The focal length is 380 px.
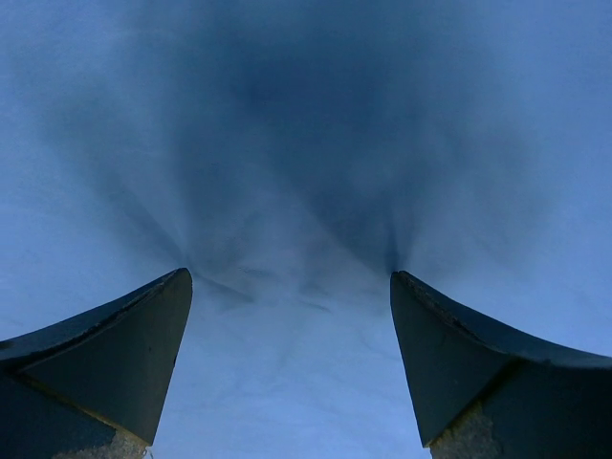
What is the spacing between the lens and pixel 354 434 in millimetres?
246

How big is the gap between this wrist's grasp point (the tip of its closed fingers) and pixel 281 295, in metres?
0.018

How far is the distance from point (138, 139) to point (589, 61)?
0.133m

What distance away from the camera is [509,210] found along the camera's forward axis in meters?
0.130

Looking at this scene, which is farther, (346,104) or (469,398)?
(346,104)

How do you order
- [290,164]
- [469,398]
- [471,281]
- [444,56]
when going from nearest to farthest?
1. [469,398]
2. [444,56]
3. [290,164]
4. [471,281]

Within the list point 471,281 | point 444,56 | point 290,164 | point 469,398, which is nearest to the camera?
point 469,398

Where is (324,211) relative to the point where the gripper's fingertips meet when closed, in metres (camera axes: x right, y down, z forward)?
(0.012, -0.025, -0.015)

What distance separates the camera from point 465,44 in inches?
3.90

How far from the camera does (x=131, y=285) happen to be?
0.543 ft

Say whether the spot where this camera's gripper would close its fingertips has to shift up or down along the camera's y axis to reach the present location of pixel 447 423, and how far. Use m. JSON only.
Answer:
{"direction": "down", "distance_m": 0.029}

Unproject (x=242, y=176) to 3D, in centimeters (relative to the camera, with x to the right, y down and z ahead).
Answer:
(-2.1, -1.9, 12.8)

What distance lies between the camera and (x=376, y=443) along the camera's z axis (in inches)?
9.90

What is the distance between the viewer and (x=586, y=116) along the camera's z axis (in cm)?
10.8

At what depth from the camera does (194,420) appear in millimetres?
249

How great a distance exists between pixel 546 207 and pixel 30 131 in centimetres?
17.4

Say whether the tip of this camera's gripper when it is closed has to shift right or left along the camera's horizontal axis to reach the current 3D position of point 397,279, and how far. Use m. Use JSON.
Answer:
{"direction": "right", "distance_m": 0.040}

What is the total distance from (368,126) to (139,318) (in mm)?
86

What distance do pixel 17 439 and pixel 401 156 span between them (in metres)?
0.114

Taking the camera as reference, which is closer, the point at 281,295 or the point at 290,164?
the point at 290,164

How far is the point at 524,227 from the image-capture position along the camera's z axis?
0.437 ft

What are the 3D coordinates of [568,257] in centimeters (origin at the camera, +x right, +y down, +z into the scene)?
(10.0, 0.9, 14.0)

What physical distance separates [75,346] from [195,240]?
0.246 ft

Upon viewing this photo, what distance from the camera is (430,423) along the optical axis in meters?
0.102

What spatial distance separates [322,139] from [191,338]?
125 millimetres

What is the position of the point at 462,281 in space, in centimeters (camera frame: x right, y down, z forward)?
(6.4, 1.9, 15.2)

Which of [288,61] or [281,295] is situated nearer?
[288,61]
